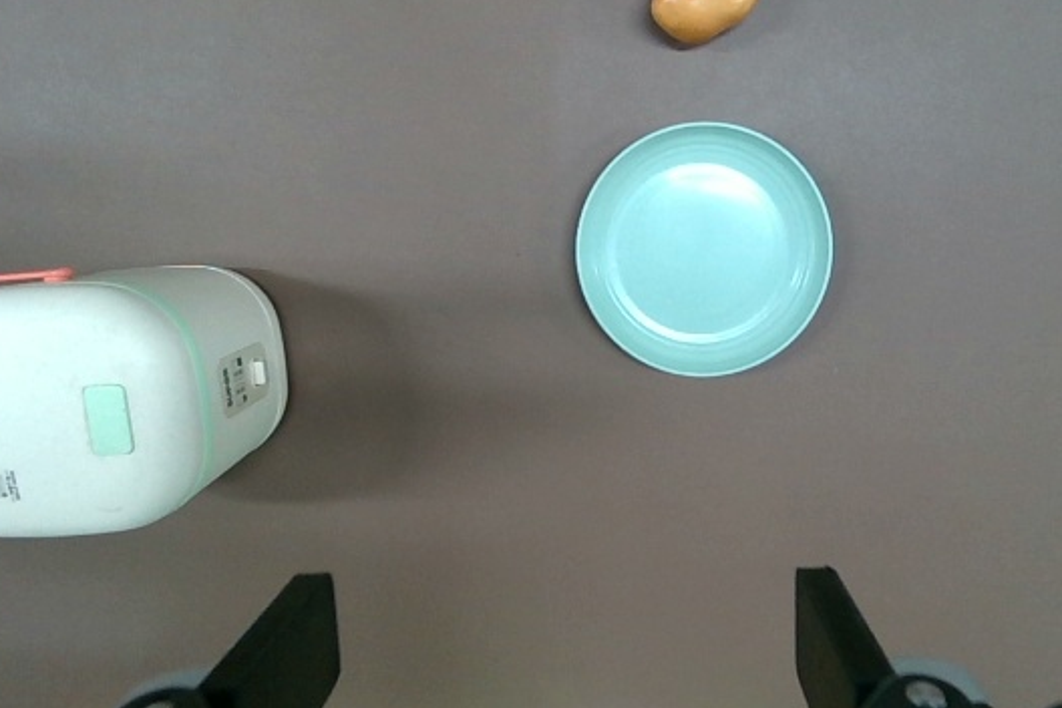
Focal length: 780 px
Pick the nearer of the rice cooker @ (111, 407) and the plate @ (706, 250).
the rice cooker
